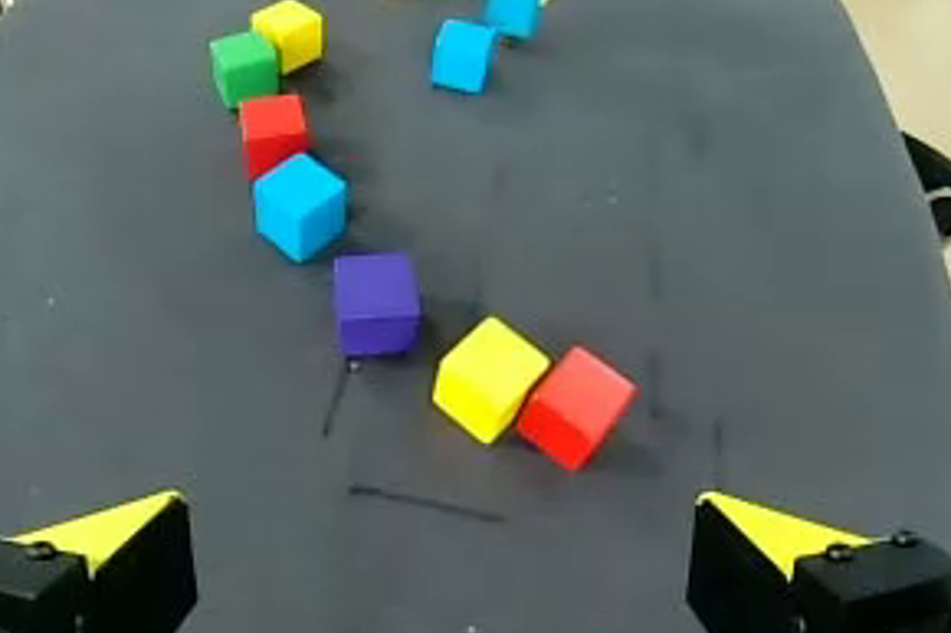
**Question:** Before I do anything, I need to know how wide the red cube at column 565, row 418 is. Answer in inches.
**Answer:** 1.1

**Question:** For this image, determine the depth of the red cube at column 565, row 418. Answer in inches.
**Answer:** 9.5

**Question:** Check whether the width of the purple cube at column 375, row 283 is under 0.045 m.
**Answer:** Yes.

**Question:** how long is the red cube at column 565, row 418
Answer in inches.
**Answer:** 1.6

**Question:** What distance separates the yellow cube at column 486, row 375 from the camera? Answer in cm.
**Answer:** 24.9

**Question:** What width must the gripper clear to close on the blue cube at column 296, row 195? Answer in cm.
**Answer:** 4.1

